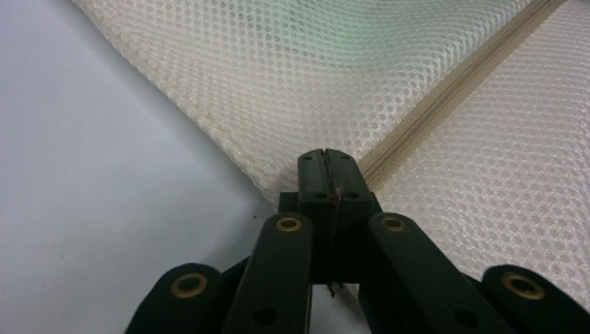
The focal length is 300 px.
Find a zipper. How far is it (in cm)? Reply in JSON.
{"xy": [433, 113], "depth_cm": 12.7}
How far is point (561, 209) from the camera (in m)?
0.107
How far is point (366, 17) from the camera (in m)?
0.162
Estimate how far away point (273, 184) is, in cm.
10.1
